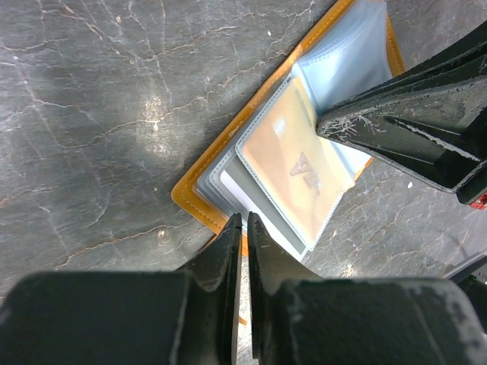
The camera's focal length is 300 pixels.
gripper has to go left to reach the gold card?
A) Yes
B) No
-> B
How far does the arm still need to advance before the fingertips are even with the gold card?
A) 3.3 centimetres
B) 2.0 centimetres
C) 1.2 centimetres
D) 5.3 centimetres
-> A
